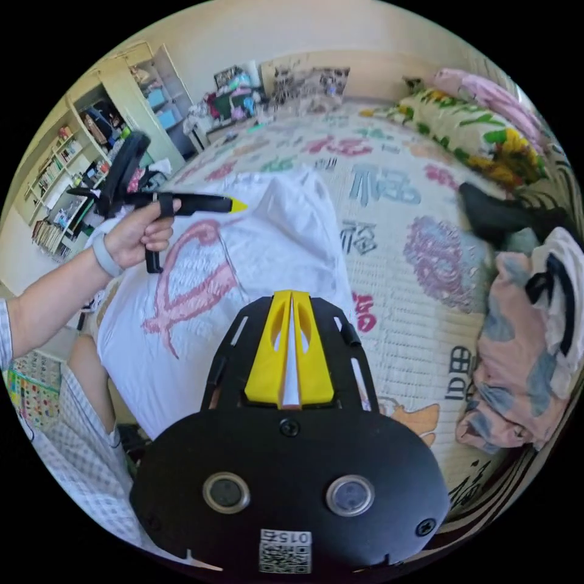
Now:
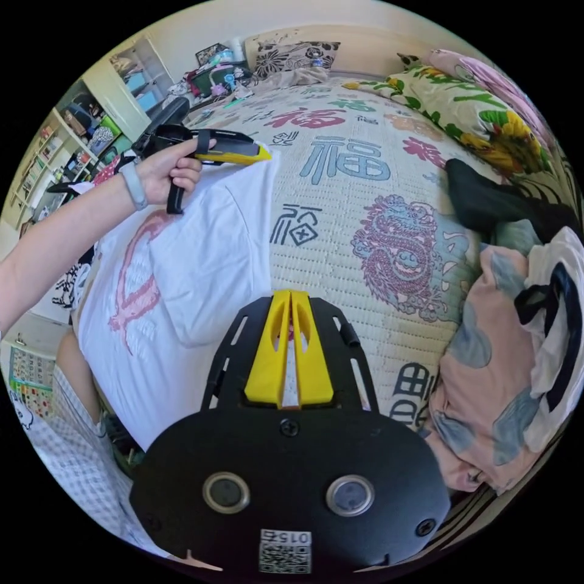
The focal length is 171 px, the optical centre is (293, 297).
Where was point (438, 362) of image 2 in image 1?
[476, 345]
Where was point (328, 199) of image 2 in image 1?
[378, 219]
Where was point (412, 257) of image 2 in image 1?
[447, 264]
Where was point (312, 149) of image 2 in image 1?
[354, 176]
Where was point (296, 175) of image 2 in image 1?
[346, 197]
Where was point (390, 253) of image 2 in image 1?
[432, 262]
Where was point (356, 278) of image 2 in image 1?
[412, 280]
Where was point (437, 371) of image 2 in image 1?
[476, 352]
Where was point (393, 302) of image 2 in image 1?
[439, 298]
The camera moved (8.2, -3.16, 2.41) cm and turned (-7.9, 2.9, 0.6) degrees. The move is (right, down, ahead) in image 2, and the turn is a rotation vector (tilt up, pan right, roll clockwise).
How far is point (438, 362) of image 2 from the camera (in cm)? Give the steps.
In image 1: (476, 345)
Lens distortion: too large to triangulate
Depth ≈ 14.3 cm
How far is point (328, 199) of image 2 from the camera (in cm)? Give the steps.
In image 1: (378, 219)
Lens distortion: too large to triangulate
Depth ≈ 21.5 cm
